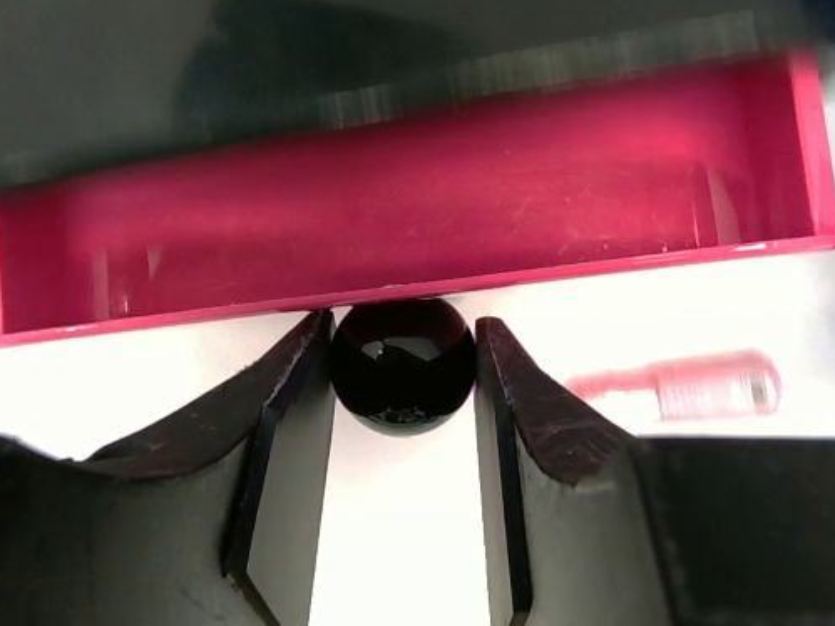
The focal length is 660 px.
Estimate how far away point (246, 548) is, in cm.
7.6
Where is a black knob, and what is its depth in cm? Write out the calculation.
Location: (404, 355)
Edge pixels: (402, 302), (402, 434)
Size in pixels = 434 − 302 = 132 px
Physical size ≈ 2.8 cm
Distance from the camera = focal length × physical size / size in pixels = 660 × 2.8 / 132 = 14.0 cm
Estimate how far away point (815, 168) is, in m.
0.117
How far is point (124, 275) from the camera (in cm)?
16.5
